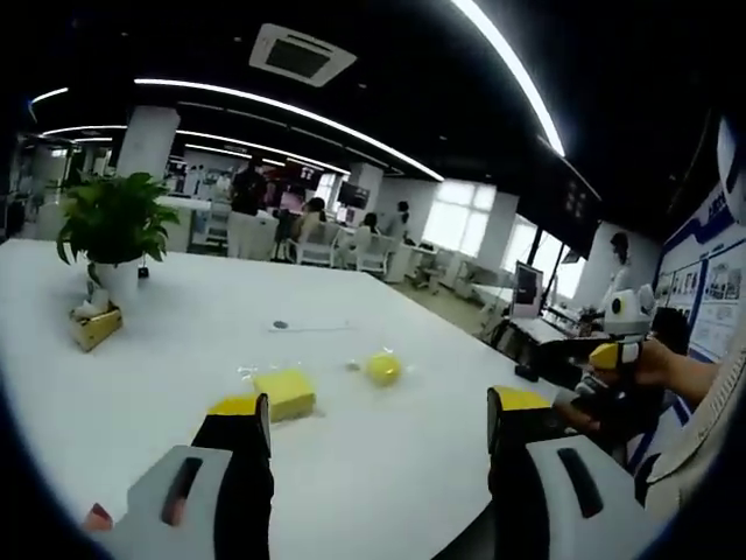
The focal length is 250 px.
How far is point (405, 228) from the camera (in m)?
3.896
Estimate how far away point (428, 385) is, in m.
0.533
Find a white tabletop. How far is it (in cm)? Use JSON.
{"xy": [385, 467], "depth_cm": 28.8}
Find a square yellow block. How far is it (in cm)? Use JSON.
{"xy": [284, 394], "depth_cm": 33.2}
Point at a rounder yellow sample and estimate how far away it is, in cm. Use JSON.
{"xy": [382, 370], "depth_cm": 48.6}
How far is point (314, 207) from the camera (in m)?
2.845
